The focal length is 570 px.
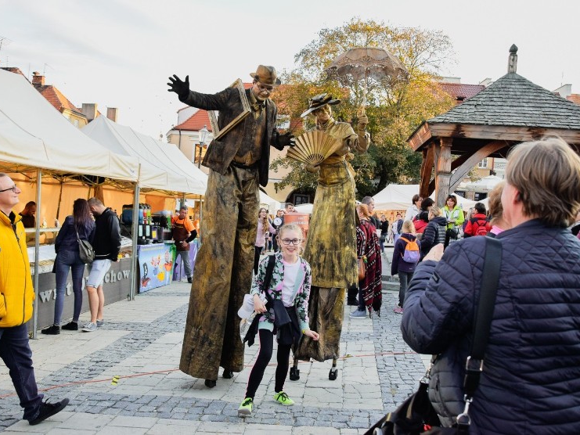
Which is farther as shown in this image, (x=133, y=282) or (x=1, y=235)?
(x=133, y=282)

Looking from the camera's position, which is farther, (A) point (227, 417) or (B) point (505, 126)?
(B) point (505, 126)

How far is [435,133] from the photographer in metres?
10.7

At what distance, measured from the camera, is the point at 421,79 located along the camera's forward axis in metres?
31.7

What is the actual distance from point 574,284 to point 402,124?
30211mm

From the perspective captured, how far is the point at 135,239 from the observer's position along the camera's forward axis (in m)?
10.2

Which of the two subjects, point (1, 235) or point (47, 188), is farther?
point (47, 188)

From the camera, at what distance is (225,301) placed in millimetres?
4708

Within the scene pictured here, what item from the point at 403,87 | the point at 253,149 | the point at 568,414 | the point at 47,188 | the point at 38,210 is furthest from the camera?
the point at 403,87

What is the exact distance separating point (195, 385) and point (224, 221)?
1.44 m

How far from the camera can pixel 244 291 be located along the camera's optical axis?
4.89 m

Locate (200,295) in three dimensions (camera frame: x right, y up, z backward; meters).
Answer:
(-0.74, -0.64, -4.70)

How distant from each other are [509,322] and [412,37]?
3281cm

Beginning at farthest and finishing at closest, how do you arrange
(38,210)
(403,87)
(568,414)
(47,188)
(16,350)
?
(403,87), (47,188), (38,210), (16,350), (568,414)

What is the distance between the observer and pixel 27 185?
1232cm

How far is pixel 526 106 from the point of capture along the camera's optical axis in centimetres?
1152

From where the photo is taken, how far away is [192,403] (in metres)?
4.37

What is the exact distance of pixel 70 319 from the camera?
26.3 ft

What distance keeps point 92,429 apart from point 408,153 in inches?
1305

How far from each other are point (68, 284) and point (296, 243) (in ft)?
15.6

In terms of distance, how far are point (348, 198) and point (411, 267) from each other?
4456mm

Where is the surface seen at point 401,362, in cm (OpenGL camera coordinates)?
(115, -151, -593)

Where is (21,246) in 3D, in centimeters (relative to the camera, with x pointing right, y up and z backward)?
(-190, -21, -402)
